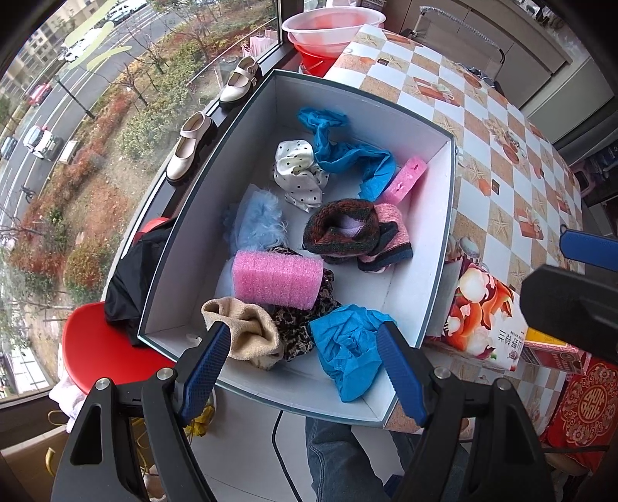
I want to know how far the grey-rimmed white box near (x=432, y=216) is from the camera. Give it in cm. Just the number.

20.1

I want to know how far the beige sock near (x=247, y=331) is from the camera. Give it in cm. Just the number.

18.0

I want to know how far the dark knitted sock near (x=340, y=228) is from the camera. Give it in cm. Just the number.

20.3

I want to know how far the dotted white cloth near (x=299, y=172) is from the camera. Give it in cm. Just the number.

21.3

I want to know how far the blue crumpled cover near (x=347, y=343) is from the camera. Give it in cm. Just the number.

18.9

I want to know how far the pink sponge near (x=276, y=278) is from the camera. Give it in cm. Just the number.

17.7

